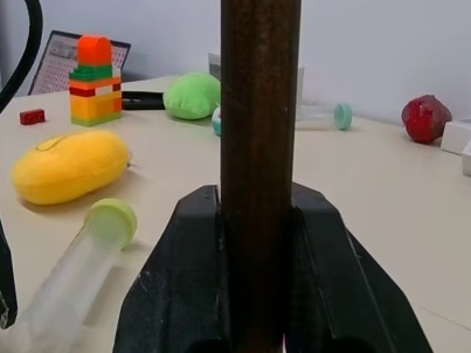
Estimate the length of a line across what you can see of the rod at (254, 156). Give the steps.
True size ≈ 1.2 cm
Endpoints: (221, 156), (292, 156)
Size in pixels = 292 - 221 = 71 px
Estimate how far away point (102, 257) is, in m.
0.298
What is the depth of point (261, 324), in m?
0.081
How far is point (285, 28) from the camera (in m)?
0.072
